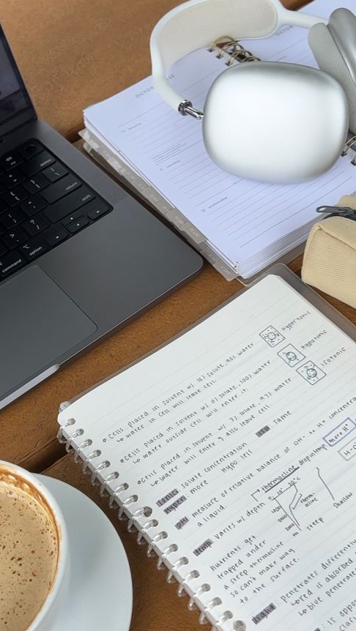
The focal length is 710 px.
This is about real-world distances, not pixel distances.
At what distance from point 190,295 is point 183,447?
14cm

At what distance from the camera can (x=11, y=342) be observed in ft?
1.63

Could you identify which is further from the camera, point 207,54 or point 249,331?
point 207,54

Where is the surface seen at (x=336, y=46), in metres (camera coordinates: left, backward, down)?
(-0.12, -0.55, -0.21)

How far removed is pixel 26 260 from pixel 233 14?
0.95 ft

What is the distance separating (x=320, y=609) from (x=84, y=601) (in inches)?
5.0

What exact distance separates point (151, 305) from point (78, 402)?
98 millimetres

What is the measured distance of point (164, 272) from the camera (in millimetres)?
522

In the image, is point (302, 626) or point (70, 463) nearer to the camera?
point (302, 626)

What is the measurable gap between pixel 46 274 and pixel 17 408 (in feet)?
0.34

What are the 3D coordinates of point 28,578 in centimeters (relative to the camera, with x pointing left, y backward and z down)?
(8, -37, 14)

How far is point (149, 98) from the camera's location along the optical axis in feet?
2.05

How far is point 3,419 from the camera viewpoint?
0.48 metres

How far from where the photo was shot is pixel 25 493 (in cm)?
38

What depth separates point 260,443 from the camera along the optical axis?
1.39 ft

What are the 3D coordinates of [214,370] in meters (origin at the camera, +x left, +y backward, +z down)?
(-0.02, -0.46, 0.04)

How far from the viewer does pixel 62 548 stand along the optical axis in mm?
346

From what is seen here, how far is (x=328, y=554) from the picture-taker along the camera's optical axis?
38 centimetres

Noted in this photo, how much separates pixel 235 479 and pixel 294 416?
6 cm

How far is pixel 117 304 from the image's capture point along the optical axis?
510 millimetres

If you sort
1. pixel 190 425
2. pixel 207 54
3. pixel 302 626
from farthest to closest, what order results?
pixel 207 54 → pixel 190 425 → pixel 302 626

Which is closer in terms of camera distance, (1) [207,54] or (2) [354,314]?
(2) [354,314]

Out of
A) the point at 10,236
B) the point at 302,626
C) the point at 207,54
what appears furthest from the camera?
the point at 207,54
